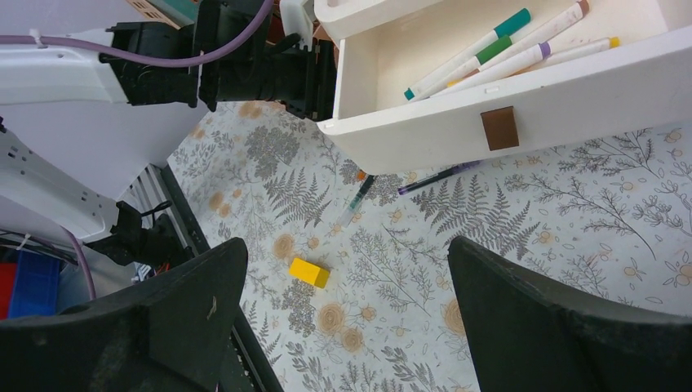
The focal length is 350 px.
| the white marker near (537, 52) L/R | right |
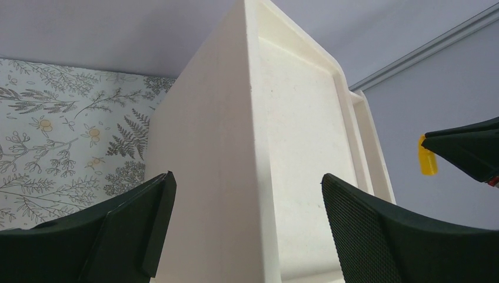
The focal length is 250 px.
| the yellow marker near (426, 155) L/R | right |
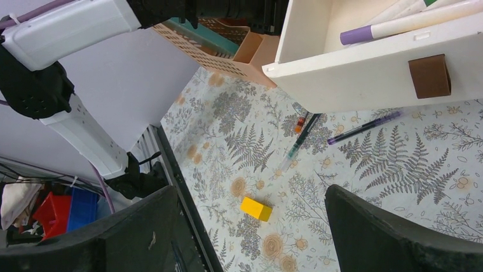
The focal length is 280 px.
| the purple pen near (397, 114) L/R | right |
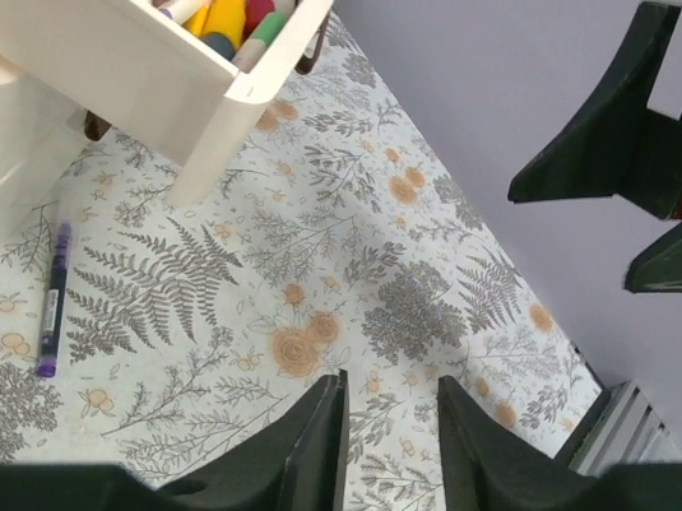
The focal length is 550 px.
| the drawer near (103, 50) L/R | left |
